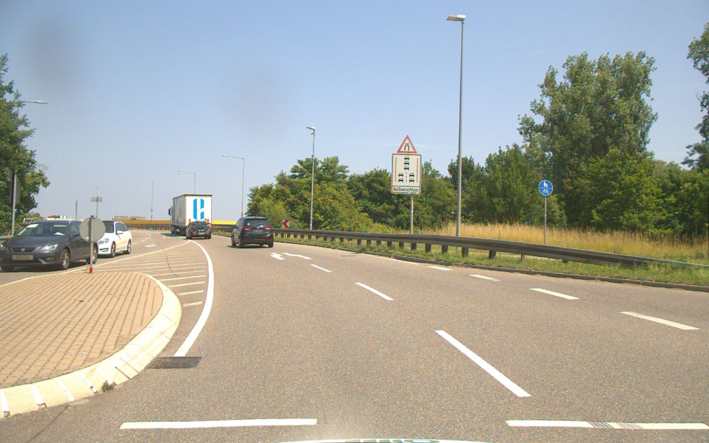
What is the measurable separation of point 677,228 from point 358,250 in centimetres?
4557

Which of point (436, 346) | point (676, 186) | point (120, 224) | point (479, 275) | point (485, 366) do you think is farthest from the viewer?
point (676, 186)

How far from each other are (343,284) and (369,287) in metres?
0.85

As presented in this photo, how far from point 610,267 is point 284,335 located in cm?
921

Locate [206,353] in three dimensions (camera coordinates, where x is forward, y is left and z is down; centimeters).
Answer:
(672, 173, 145)

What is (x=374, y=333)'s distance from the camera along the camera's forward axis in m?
7.74

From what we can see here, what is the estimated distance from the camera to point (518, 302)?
407 inches

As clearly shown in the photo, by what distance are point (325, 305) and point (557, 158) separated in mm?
70052

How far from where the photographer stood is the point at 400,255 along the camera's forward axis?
2132cm

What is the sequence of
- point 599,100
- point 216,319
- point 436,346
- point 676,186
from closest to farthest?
point 436,346
point 216,319
point 676,186
point 599,100

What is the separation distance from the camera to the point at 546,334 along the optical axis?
7.69m

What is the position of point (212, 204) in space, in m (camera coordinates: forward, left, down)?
(58.30, 14.44, -1.23)

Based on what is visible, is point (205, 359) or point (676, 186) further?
point (676, 186)

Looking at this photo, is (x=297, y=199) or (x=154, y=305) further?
(x=297, y=199)

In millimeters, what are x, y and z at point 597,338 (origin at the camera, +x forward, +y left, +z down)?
(7385, -2937, 1421)

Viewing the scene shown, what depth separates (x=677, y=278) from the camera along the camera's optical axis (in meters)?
12.3

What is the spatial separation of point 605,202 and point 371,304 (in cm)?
5506

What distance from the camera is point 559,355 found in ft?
21.4

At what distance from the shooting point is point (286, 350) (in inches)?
267

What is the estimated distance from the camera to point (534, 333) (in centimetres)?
766

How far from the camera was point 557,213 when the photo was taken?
226ft

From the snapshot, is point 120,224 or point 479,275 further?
point 120,224

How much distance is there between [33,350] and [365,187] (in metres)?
62.3
